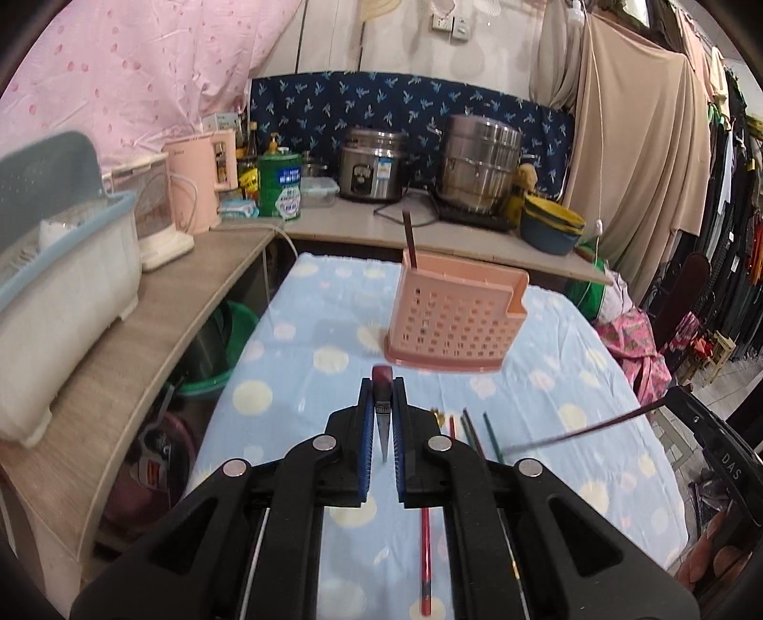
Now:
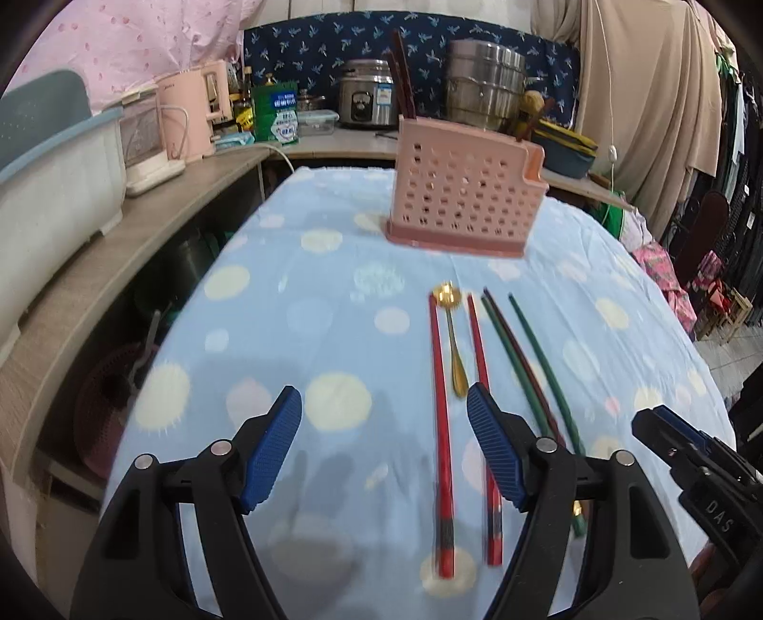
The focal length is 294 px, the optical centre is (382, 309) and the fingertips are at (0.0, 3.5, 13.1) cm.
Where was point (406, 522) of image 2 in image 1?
[401, 584]
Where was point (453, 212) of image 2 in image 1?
[443, 342]
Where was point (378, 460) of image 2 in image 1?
[382, 545]
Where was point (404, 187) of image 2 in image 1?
[403, 320]
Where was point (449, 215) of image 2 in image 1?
[440, 344]
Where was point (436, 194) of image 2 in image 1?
[430, 328]
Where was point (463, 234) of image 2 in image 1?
[451, 357]
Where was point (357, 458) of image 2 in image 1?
[368, 545]
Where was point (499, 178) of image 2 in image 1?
[485, 315]
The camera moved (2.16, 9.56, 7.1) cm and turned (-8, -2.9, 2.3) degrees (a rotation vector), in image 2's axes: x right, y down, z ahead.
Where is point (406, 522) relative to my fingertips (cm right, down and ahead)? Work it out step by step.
Same point in image 1: (401, 584)
Lens distortion: too large to triangulate
Estimated depth: about 13.8 cm
Right of the camera: about 1.4 cm
Down from the camera: about 12.4 cm
Offset = (right, down, depth) - fingertips = (1.4, 12.4, 13.8) - (0.0, 3.5, 13.1) = (1.4, 8.9, 0.7) cm
If I closed now, would that point be between the fingertips? no
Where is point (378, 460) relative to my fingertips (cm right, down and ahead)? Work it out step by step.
Same point in image 1: (382, 545)
Lens distortion: too large to triangulate
Estimated depth: about 16.6 cm
Right of the camera: about -0.2 cm
Down from the camera: about 9.4 cm
Offset = (right, down, depth) - fingertips = (-0.2, 9.4, 16.6) - (0.0, 3.5, 13.1) = (-0.2, 5.9, 3.5) cm
If I closed now, would that point be between the fingertips? no
